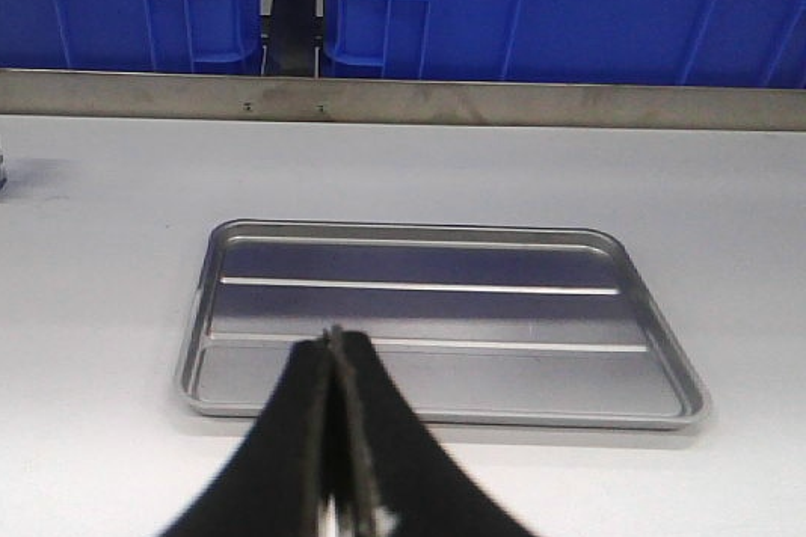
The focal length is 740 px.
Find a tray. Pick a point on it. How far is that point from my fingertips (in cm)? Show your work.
Where the fingertips would meet: pixel (337, 393), depth ≈ 11.7 cm
Tray: pixel (444, 380), depth ≈ 34.5 cm
Ahead = object depth - fingertip depth = 34.5 - 11.7 = 22.8 cm
Right of the fingertips ≈ 5.5 cm
Down from the fingertips ≈ 5.7 cm
Straight-line distance = sqrt(ahead^2 + right^2 + down^2) = sqrt(22.8^2 + 5.5^2 + 5.7^2) = 24.1 cm
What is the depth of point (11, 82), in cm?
56.7
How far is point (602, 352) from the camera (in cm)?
36.4
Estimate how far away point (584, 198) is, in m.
0.492
